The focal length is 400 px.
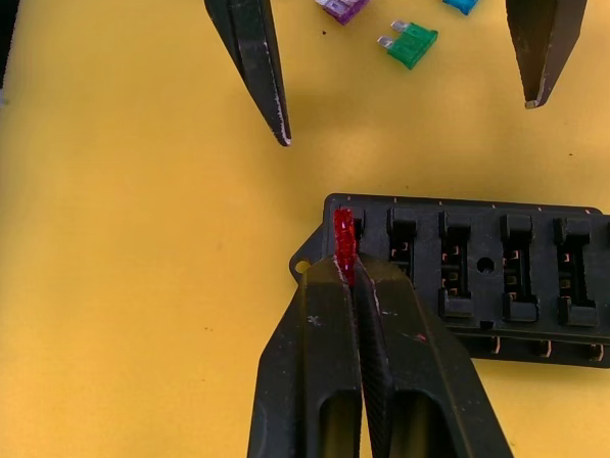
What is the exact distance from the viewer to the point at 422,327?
66mm

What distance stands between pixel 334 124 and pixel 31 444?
14.1cm

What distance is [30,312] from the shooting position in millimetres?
133

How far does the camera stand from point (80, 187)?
0.472 feet

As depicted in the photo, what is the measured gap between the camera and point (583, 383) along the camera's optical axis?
0.11m

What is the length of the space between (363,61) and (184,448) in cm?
14.3

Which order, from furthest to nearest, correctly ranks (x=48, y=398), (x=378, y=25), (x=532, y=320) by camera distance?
(x=378, y=25) > (x=48, y=398) > (x=532, y=320)

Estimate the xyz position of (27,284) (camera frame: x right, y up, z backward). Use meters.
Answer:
(-0.095, -0.019, -0.135)

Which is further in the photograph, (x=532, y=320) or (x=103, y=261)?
(x=103, y=261)

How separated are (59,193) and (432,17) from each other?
0.15 meters

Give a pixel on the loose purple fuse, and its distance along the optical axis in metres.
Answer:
(343, 4), 0.154 metres

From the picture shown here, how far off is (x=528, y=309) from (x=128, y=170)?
135 mm

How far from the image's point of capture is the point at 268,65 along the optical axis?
0.10 m

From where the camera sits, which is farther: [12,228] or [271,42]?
[12,228]

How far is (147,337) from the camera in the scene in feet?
0.42

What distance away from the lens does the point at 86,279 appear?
0.13 meters

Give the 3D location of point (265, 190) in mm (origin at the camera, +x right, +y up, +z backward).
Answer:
(-13, 13, -135)

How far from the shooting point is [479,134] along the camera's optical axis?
0.14 m
